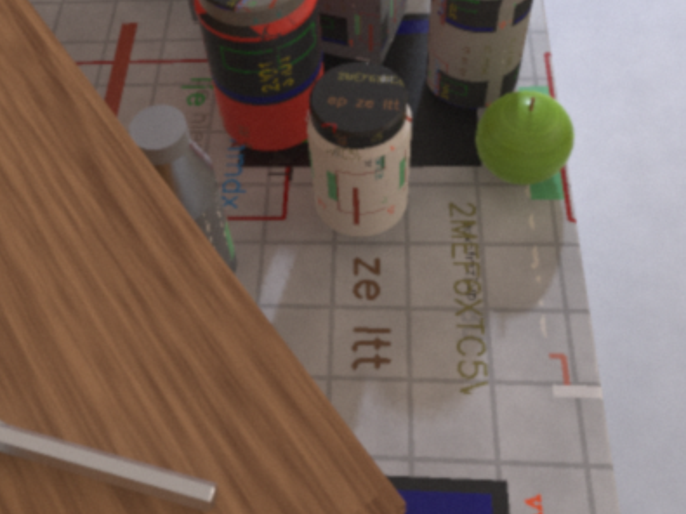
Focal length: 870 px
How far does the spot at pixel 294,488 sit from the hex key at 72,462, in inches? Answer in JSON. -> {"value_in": 2.2}
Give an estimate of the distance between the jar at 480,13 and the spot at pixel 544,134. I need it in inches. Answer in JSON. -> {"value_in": 3.3}
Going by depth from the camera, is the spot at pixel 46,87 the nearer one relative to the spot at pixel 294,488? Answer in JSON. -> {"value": false}
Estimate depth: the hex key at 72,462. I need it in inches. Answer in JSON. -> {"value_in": 8.4}
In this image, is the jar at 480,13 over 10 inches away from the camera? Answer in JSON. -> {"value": true}
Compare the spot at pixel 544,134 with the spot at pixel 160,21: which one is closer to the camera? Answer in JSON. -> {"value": "spot at pixel 544,134"}
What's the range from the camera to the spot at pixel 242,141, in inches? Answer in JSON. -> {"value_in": 23.8}
